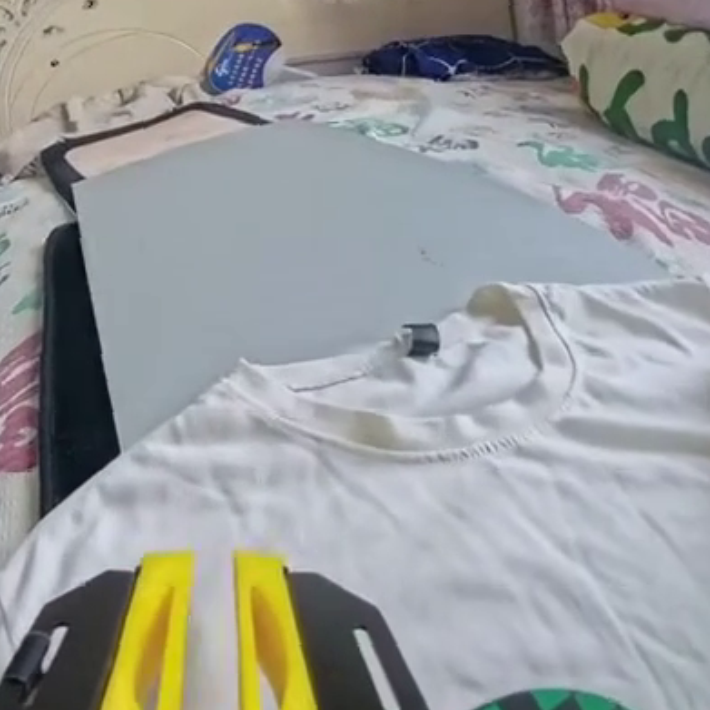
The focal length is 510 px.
Operator: between the spot at (x=621, y=529) and the spot at (x=4, y=304) which is further from camera
Robot: spot at (x=4, y=304)
Operator: So how far away from us is the spot at (x=434, y=512) in this picture? Answer in mm. Just the number.
Robot: 275
Operator: Which of these is closer to the viewer: the spot at (x=356, y=563) or the spot at (x=471, y=229)?
Robot: spot at (x=356, y=563)
Operator: What is the distance between the camera and the spot at (x=424, y=558)? Answer in mm. Just the number.
Robot: 251
Operator: dist the spot at (x=356, y=507) to the spot at (x=621, y=529)? Answer in mm. Just the number.
Robot: 155
Operator: Tell me the distance from the camera to the spot at (x=356, y=507). Answer in mm. Just the number.
Robot: 277
